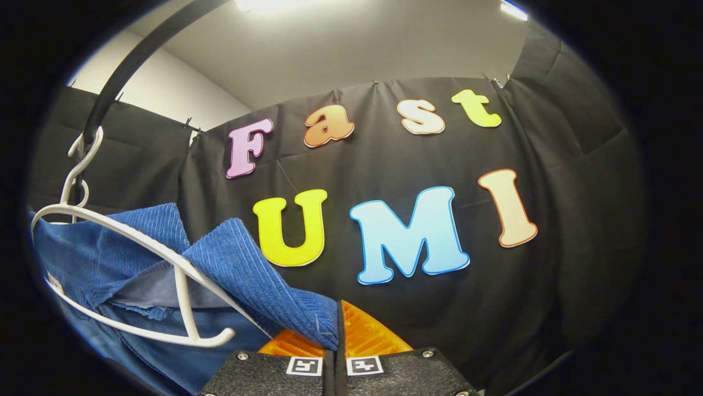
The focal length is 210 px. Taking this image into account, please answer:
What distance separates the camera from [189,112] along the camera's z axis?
1296 millimetres

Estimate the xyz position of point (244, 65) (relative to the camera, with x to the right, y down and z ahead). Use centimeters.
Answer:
(-116.7, -177.6, 164.1)

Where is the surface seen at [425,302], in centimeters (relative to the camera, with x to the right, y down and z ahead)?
(23.4, 35.1, 51.6)

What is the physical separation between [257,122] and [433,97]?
91.4 centimetres

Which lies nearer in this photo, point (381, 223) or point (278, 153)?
point (381, 223)

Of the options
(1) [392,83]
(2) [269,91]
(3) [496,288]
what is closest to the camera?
(3) [496,288]

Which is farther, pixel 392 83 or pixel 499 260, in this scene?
pixel 392 83

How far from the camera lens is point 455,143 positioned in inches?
27.14

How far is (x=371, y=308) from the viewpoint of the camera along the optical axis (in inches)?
21.56

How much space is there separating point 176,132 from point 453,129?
1.606 metres

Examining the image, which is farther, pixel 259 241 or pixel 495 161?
pixel 259 241

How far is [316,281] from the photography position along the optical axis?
2.096ft

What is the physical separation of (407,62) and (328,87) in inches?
45.11

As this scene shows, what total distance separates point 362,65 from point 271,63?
107.8cm

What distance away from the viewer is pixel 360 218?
677 millimetres

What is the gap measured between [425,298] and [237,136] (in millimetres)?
1213

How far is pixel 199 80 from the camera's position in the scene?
143.0 centimetres

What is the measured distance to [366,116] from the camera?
84.1cm

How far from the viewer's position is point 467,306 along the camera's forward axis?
1.562 feet

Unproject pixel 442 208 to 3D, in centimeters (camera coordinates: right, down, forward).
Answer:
(29.2, 3.5, 61.5)

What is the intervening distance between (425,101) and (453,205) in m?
0.560

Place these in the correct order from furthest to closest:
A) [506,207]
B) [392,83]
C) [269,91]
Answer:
[269,91] → [392,83] → [506,207]

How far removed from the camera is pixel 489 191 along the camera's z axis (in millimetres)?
593
